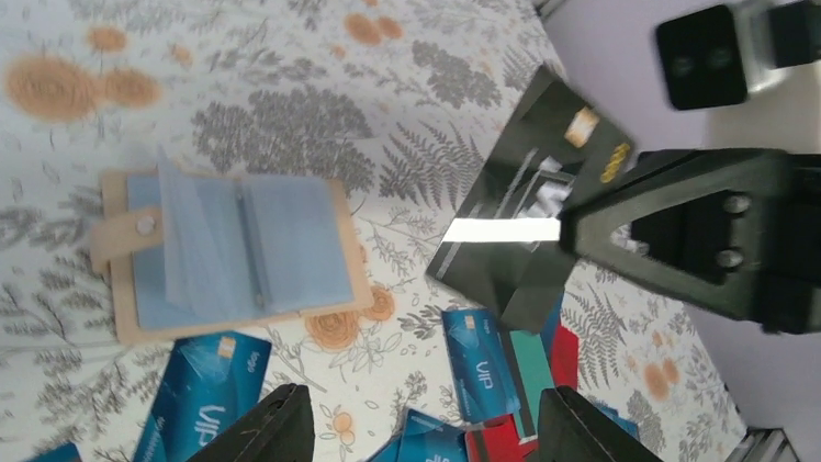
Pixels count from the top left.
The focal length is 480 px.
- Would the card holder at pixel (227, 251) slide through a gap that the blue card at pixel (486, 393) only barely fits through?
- No.
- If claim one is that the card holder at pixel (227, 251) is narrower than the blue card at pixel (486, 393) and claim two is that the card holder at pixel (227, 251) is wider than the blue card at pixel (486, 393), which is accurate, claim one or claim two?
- Claim two.
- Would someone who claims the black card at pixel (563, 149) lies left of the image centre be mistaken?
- Yes.
